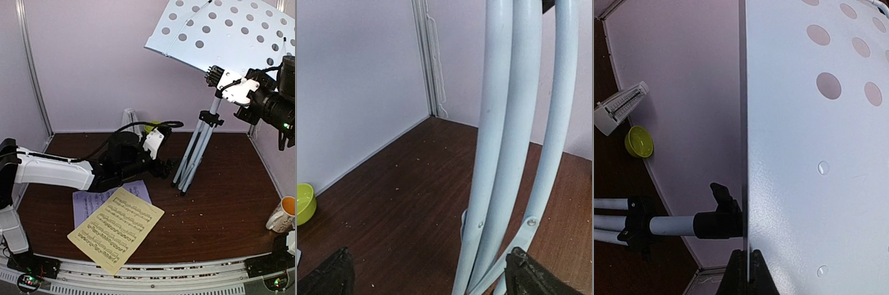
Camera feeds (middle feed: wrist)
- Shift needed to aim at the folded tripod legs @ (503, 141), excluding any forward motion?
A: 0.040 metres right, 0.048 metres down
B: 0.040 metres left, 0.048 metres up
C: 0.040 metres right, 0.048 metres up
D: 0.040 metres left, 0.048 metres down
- C: 0.040 metres right, 0.048 metres up
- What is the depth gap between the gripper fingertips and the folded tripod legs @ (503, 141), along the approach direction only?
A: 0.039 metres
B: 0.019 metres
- A: 0.039 metres
